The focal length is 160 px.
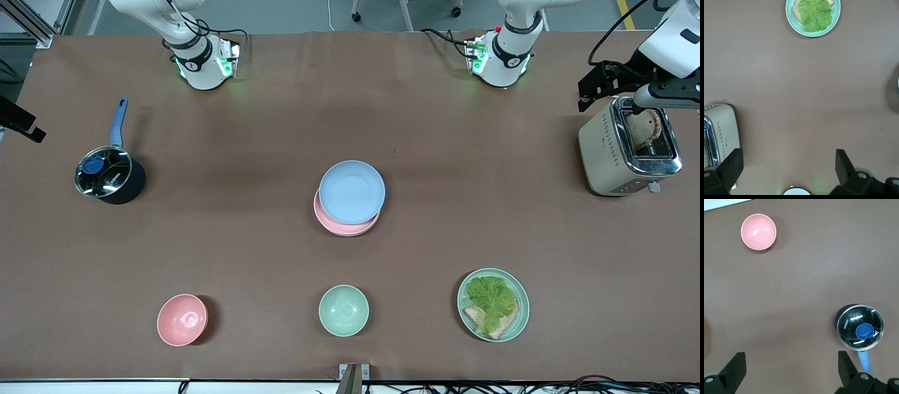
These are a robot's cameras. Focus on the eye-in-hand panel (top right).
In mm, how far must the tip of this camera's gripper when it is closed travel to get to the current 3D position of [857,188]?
86

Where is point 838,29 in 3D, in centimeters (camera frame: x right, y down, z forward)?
(14.0, -25.8, 59.6)

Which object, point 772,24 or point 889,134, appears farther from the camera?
point 889,134

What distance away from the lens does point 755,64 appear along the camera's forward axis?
2.041ft

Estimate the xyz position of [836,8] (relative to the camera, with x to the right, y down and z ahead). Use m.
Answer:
(0.125, -0.322, 0.569)

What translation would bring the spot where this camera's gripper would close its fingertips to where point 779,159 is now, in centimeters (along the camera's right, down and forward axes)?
(-8.4, 20.5, 51.8)

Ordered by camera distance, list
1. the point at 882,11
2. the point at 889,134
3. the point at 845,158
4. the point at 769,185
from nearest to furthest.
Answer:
the point at 845,158
the point at 882,11
the point at 889,134
the point at 769,185

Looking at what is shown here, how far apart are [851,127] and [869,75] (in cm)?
22.5

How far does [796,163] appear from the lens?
26.86 inches

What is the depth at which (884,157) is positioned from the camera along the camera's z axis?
2.204ft

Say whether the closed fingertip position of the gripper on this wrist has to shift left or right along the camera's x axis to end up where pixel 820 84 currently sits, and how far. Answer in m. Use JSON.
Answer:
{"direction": "right", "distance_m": 0.089}

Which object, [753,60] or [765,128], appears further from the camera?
[765,128]

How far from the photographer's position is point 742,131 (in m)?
0.666

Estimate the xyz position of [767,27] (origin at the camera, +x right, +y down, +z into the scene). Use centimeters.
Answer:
(-13.0, -26.9, 60.0)

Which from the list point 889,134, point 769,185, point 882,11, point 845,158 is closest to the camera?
point 845,158

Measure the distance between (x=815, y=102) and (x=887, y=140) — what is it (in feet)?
1.137

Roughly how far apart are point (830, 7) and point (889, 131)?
0.537 meters

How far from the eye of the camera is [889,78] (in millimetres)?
620

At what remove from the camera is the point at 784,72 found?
0.625m

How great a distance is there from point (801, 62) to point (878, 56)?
295 mm

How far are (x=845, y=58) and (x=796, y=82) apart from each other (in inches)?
8.46

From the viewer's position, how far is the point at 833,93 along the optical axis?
0.634 metres

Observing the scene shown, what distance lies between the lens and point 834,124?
0.653 m

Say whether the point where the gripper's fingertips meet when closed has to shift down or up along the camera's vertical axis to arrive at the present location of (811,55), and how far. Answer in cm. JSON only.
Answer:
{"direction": "up", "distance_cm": 22.9}

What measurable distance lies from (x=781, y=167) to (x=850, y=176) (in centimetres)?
64.6

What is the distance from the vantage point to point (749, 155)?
2.237 feet

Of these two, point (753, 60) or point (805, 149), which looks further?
point (805, 149)
